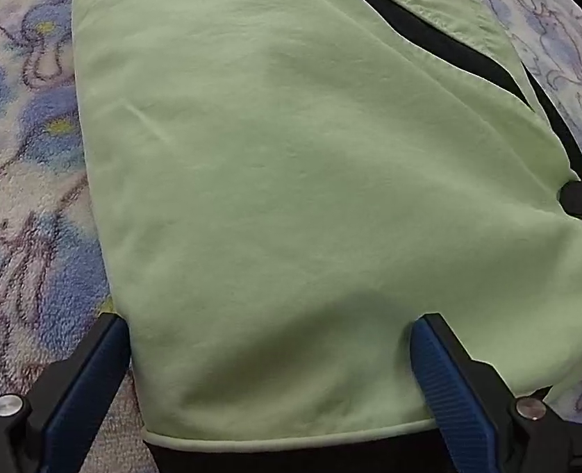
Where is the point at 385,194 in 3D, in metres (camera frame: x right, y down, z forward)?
(0.028, -0.012, 0.126)

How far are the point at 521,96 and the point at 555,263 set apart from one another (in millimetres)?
117

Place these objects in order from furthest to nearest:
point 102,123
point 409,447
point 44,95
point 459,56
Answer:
point 459,56, point 44,95, point 102,123, point 409,447

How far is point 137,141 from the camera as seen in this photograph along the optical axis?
12.4 cm

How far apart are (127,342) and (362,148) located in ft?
0.293

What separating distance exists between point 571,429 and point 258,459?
0.255 ft

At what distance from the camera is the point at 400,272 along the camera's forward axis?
12.0 centimetres

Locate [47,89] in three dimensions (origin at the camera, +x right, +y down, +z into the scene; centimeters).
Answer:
(-11.7, -7.0, 17.3)

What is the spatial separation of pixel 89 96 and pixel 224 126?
0.201ft

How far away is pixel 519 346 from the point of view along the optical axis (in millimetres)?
134

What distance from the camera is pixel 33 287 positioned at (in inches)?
5.29

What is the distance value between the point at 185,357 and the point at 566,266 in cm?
15.1

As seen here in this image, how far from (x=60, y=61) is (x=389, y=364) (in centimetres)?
20.3

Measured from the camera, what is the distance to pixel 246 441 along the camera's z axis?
102 mm

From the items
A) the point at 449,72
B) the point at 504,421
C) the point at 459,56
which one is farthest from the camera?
the point at 459,56

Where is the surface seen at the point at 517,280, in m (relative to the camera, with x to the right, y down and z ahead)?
(0.083, 0.017, 0.141)

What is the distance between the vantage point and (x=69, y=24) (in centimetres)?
19.5

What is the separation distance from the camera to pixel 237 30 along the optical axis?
0.137 m

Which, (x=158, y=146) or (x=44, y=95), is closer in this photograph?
(x=158, y=146)

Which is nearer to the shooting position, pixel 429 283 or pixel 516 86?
pixel 429 283

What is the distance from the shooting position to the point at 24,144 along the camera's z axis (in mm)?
158

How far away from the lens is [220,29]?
0.450ft
